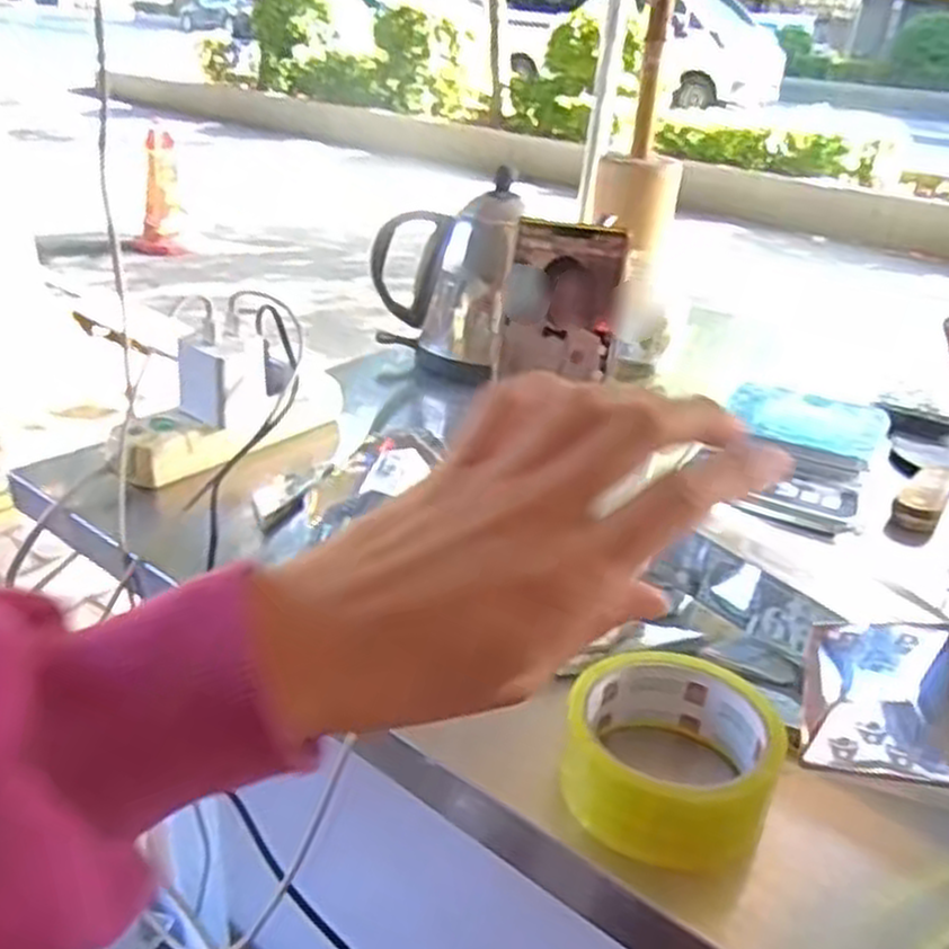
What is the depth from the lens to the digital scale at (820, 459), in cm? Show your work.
Edge pixels: (731, 412), (887, 413)
Real size across the view: about 11.5 cm
Apparent size = sqrt((887 - 731)^2 + (413 - 412)^2) = 156 px
Focal length: about 890 px
Distance = focal length * real size / apparent size = 890 * 11.5 / 156 = 65.6 cm
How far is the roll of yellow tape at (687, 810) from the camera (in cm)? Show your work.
Edge pixels: (560, 756), (786, 755)
Real size across the view: about 9.9 cm
Apparent size = sqrt((786 - 560)^2 + (756 - 755)^2) = 226 px
Distance = focal length * real size / apparent size = 890 * 9.9 / 226 = 39.0 cm
